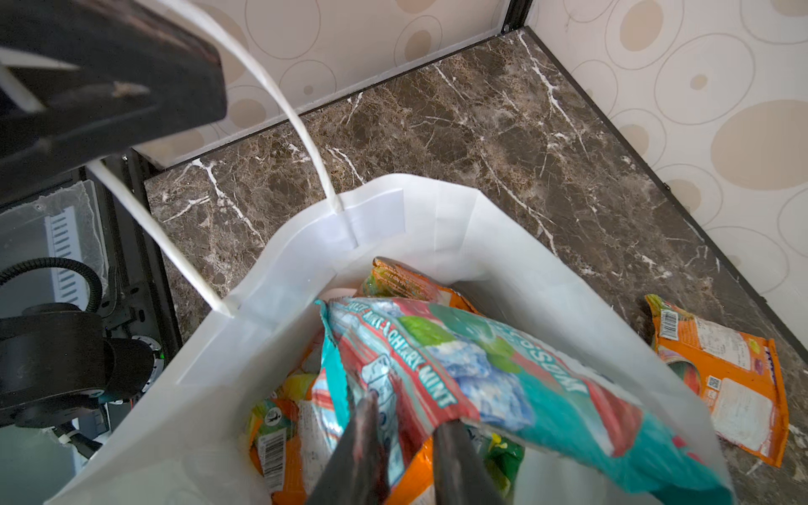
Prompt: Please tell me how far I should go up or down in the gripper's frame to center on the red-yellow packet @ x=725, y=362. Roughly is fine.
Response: 17 cm down.

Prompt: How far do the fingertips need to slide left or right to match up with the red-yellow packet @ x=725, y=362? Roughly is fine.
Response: 38 cm to the right.

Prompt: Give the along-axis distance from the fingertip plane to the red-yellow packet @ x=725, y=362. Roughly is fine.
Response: 17 cm.

